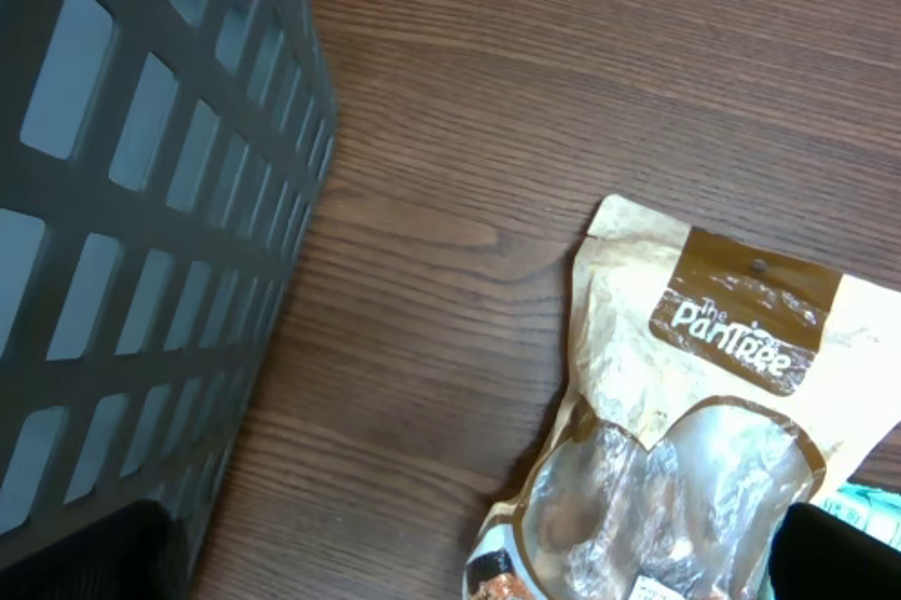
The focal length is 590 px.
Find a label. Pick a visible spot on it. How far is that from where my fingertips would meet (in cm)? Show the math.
Where the fingertips would meet: pixel (453, 536), depth ≈ 9.5 cm
Label: pixel (744, 305), depth ≈ 26.2 cm
Forward = object depth - fingertip depth = 26.2 - 9.5 = 16.7 cm
Right of the fingertips ≈ 12.8 cm
Down from the fingertips ≈ -4.4 cm
Distance = √(forward² + right² + down²) = √(16.7² + 12.8² + (-4.4)²) = 21.5 cm
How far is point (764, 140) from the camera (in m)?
0.298
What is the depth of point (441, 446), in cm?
30.0
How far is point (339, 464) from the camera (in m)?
0.302
